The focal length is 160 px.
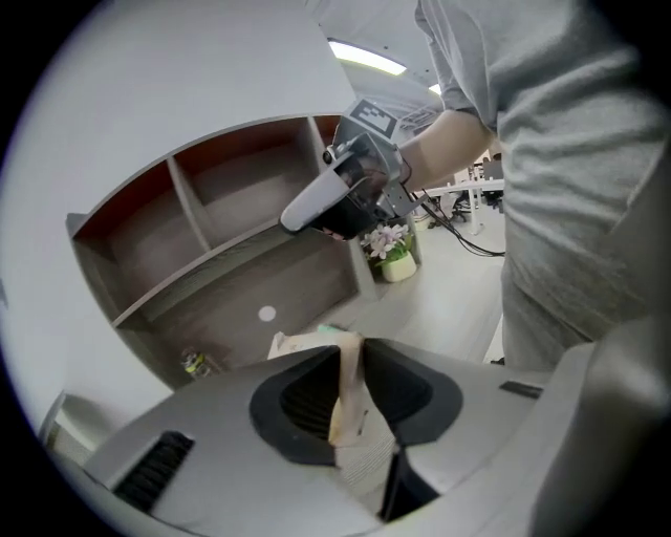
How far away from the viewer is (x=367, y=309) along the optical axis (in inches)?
18.27

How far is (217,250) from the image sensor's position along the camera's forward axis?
0.248m

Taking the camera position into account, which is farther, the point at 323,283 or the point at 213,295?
the point at 323,283

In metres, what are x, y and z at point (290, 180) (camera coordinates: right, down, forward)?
(-0.155, -0.246, 0.418)

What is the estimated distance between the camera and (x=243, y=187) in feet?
1.162

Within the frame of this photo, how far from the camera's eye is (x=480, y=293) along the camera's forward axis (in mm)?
329

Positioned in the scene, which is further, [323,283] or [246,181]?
[323,283]

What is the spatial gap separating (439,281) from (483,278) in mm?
132

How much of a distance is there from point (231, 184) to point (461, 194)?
3.529 m

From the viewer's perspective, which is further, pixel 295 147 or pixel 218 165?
pixel 295 147

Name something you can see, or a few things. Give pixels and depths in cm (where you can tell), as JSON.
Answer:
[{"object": "flower pot", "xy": [394, 252], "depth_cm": 51.9}, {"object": "pack", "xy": [347, 390]}]

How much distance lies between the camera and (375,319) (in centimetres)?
41.8

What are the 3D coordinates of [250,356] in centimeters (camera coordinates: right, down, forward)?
(-29.4, 28.8, 41.3)

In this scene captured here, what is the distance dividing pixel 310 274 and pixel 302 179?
0.964 feet

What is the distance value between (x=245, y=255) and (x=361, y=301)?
1.226 ft

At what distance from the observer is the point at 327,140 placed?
17.65 inches

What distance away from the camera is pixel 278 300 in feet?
1.475

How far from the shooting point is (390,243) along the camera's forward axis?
1.604 ft
